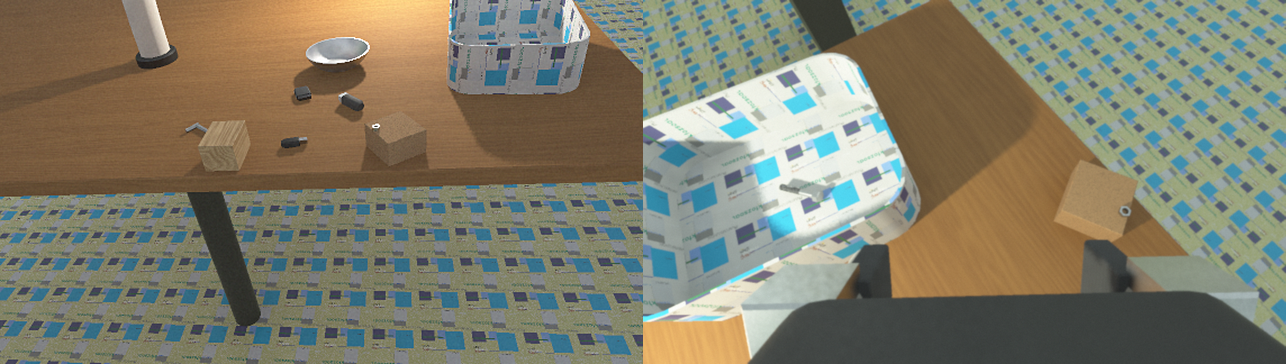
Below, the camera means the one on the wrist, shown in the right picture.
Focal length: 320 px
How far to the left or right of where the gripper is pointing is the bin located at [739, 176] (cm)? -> 27.6 centimetres to the left.
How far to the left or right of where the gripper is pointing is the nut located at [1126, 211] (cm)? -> 15.4 centimetres to the right.
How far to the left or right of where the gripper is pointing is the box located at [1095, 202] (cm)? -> 12.7 centimetres to the right.
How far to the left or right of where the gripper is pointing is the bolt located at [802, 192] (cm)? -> 18.9 centimetres to the left.
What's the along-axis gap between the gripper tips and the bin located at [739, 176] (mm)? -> 269 millimetres.
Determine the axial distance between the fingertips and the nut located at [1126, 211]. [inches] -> 7.1 inches.
